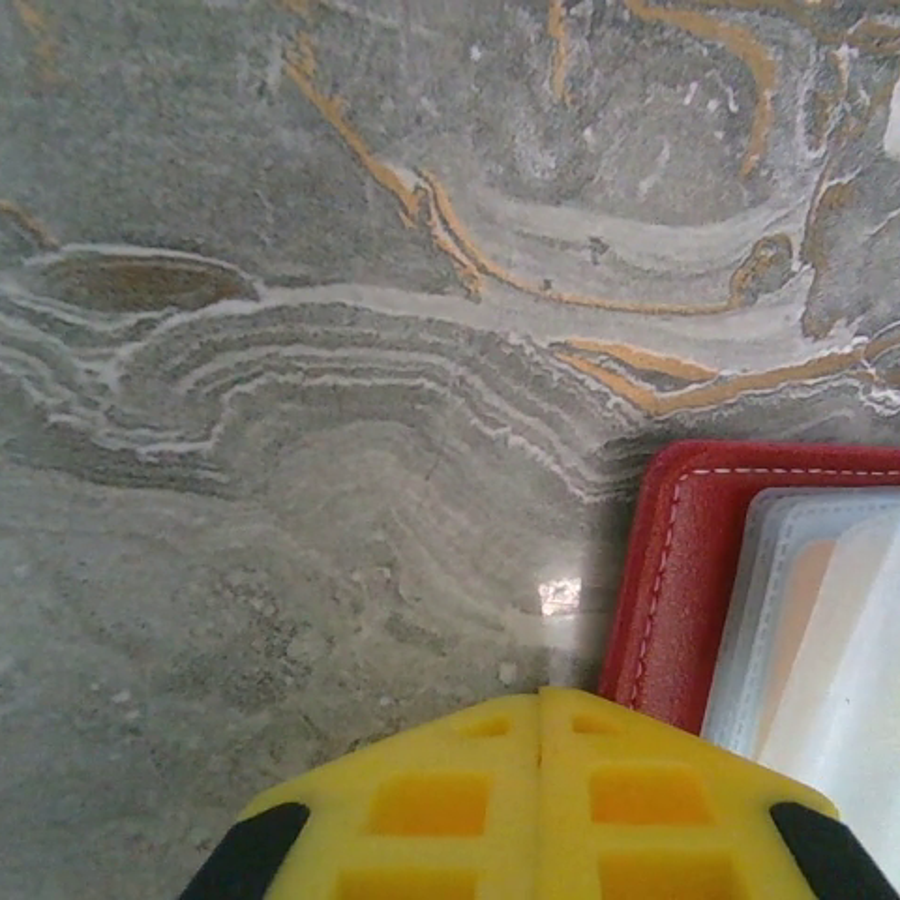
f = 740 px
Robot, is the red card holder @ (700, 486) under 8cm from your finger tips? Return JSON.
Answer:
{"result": true}
